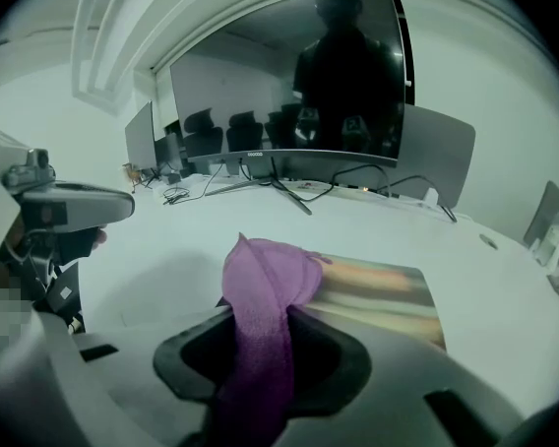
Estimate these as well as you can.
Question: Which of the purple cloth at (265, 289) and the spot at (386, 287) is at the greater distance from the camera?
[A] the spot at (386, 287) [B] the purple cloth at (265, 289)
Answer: [A] the spot at (386, 287)

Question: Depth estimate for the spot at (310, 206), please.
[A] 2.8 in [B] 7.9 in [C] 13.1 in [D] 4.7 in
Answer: [C] 13.1 in

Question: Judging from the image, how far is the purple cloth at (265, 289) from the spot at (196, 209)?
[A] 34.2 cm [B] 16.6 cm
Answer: [A] 34.2 cm

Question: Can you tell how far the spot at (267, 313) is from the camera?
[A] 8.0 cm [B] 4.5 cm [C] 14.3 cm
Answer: [A] 8.0 cm

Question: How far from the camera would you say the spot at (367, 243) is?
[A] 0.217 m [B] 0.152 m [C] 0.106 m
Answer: [A] 0.217 m

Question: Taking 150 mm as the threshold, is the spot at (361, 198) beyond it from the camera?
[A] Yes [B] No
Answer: [A] Yes

